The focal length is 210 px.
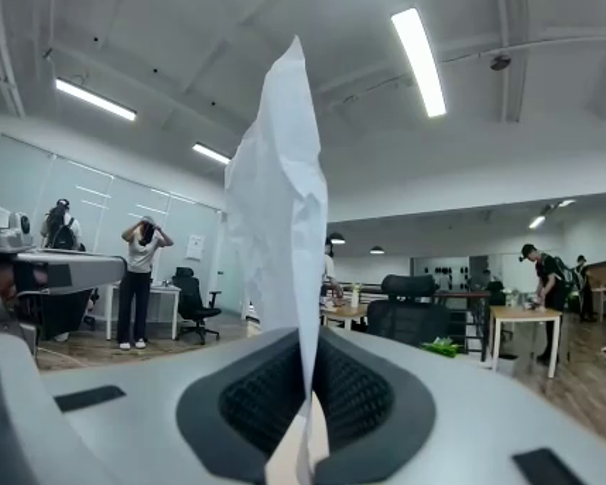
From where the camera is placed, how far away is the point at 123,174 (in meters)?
2.974

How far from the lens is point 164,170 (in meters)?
3.534

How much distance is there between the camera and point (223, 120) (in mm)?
3252

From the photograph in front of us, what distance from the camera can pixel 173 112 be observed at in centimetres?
303.7

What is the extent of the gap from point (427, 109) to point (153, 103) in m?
4.086

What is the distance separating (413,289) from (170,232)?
3986 millimetres

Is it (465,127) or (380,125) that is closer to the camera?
(465,127)

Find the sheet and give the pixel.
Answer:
(278, 200)

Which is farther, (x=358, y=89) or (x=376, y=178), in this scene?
(x=376, y=178)

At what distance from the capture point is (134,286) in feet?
7.486

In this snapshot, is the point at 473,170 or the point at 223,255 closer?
the point at 473,170

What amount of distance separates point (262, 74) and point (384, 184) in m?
2.532

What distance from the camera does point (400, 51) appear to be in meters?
1.801

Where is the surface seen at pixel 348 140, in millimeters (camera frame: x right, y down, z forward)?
(864, -1950, 3761)

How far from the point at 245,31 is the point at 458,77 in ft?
8.957

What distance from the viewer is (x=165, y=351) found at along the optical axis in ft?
7.412

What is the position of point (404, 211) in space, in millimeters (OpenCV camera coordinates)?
(1533, -454, 2991)

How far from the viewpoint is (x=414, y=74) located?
138.0 centimetres
